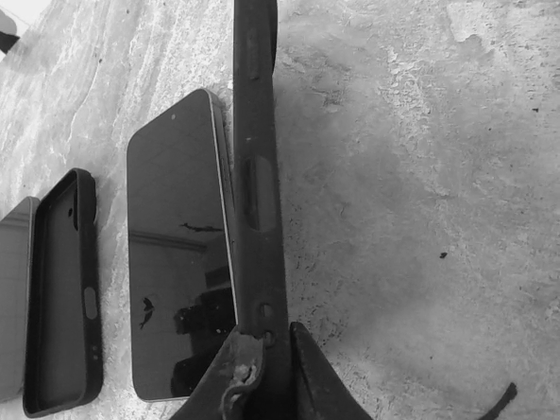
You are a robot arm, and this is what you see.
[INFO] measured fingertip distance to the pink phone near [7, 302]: 0.269 meters.
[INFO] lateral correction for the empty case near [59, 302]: Left.
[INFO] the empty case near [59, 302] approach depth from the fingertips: 0.119 meters.
